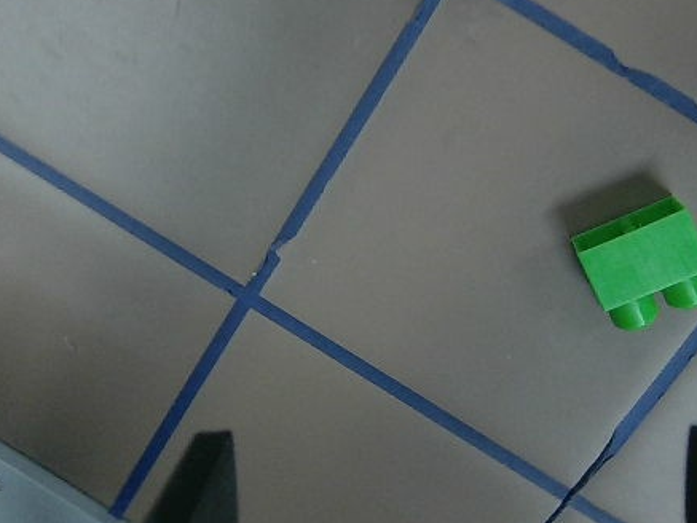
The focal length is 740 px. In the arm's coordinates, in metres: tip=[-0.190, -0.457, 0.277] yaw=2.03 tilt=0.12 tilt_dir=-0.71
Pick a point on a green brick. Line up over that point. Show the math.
Green brick: pixel (641, 262)
Going straight down, the gripper lands at: (475, 212)
Error right in the image: about 0.090 m
Error up in the image: about -0.021 m
Image right, in the arm's axes = (cos(yaw), sin(yaw)) = (cos(2.03), sin(2.03)) = (-0.443, 0.896)
Image up, in the arm's axes = (-sin(yaw), cos(yaw)) = (-0.896, -0.443)
Move = error right * image right + error up * image up = 0.090 * (-0.443, 0.896) + (-0.021) * (-0.896, -0.443) = (-0.021, 0.090) m
Target = tip + move = (-0.190, -0.457) + (-0.021, 0.090) = (-0.211, -0.367) m
Length of the move = sqrt((-0.021)^2 + 0.090^2) = 0.092 m
Lined up before the move (within 0.02 m)? 0.092 >= 0.02, so no
